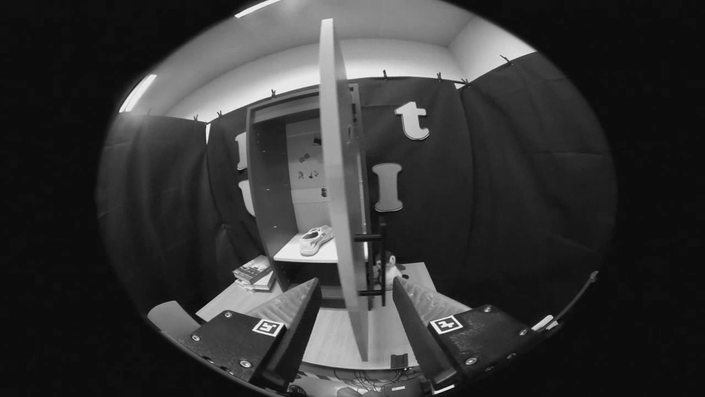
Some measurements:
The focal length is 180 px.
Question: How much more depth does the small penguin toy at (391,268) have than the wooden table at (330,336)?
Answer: 10.4 inches

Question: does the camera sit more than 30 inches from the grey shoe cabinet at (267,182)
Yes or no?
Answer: no

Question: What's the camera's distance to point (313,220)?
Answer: 32.3 inches

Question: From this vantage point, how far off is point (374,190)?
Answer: 36.1 inches

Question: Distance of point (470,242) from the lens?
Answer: 36.4 inches

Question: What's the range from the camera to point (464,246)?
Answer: 36.6 inches

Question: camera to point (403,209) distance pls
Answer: 36.4 inches

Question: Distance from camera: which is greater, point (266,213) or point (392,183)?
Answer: point (392,183)

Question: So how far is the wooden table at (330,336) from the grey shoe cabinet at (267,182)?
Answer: 27.2 inches

